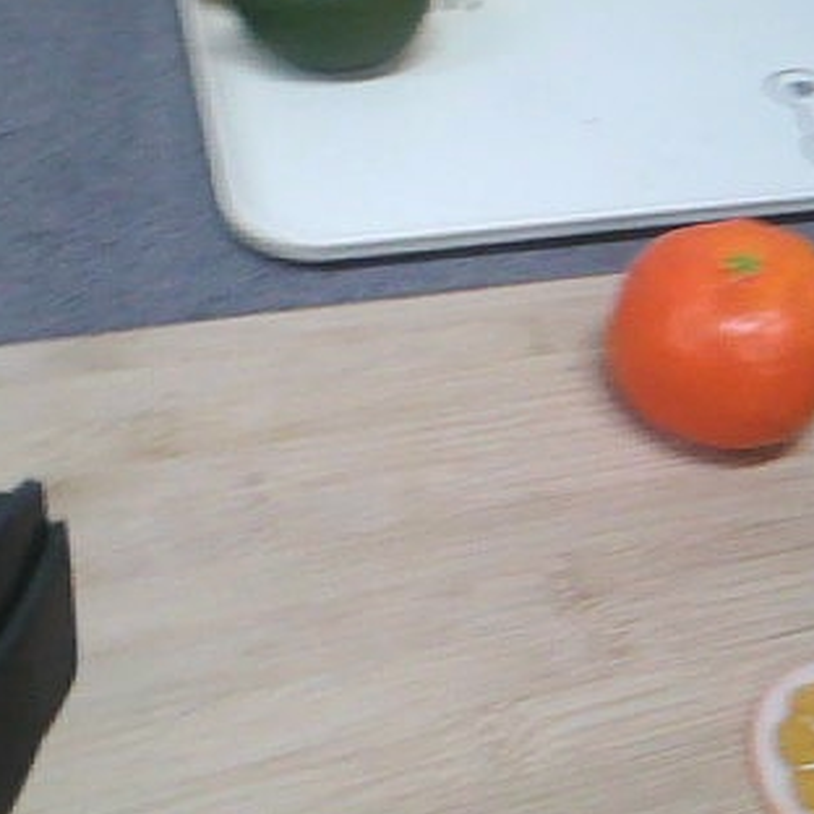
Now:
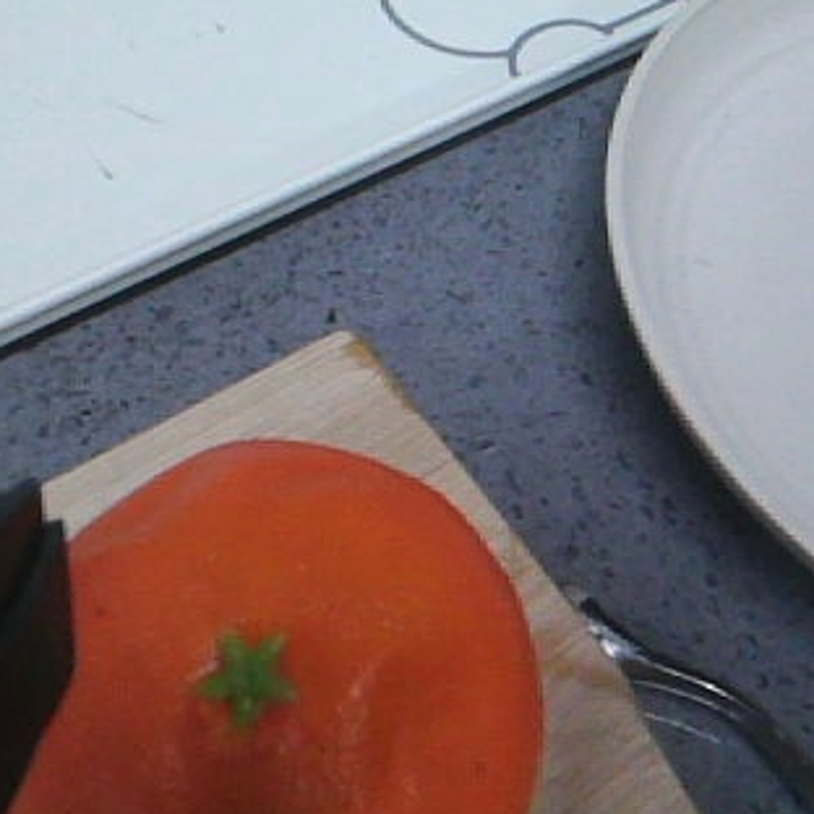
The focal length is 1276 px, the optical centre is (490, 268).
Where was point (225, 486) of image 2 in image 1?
[734, 224]
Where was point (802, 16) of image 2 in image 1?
out of view
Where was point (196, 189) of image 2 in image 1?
[694, 198]
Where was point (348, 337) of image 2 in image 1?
hidden
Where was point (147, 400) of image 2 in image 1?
hidden
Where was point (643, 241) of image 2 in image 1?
out of view
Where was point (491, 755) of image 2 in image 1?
out of view
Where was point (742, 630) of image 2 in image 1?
out of view
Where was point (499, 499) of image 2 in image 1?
out of view
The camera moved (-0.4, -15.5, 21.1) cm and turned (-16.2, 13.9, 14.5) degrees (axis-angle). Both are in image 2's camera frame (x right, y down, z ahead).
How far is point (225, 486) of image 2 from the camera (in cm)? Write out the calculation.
In image 1: (734, 224)
Lens distortion: small
With the camera's turn undone = (734, 224) rotated by (16.2, -13.9, -14.5) degrees = (361, -169)
Shift in y = -169 - 486 = -655 px
Pixels from centre = -169 - 268 = -437 px
Depth = (focal length × move down - pixels from centre × move ahead) / shift = (1276 × (-15.5) - (-437) × 21.1) / (-655) = (-19778 - (-9220.7)) / (-655) = -10557.3 / (-655) = 16.1 cm
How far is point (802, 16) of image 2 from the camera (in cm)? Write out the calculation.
In image 1: out of view, so can't triangulate
Depth ≈ 30.7 cm
